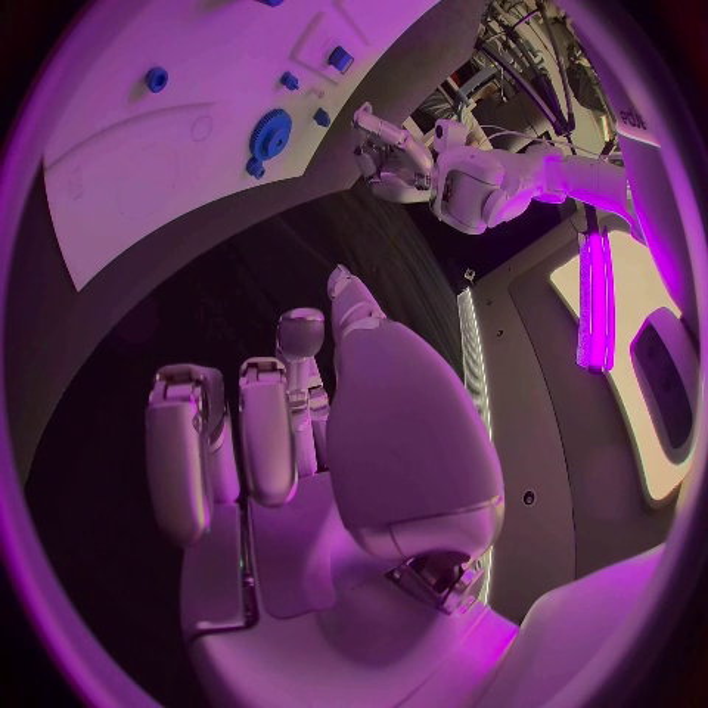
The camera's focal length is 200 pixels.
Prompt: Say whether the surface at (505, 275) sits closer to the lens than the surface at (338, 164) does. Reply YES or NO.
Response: NO

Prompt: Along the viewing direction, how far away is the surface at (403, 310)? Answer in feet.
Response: 4.2

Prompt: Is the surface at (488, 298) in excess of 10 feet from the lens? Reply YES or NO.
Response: NO

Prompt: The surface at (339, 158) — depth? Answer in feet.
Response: 1.4

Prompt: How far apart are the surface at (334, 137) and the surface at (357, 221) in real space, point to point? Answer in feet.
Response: 3.2

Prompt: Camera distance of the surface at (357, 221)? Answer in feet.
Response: 4.0

